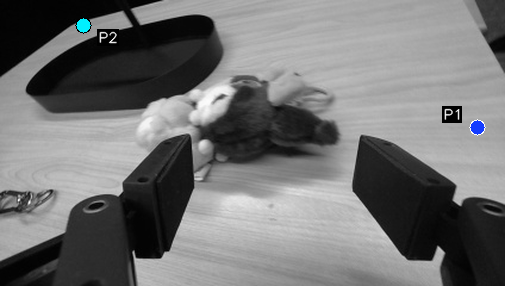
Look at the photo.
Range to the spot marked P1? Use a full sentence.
The camera sees the spot marked P1 at a depth of 156 mm.
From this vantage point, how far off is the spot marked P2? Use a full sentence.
In this image, the depth of the spot marked P2 is roughly 647 mm.
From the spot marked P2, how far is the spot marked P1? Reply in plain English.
Straight-line distance, the spot marked P2 to the spot marked P1: 798 mm.
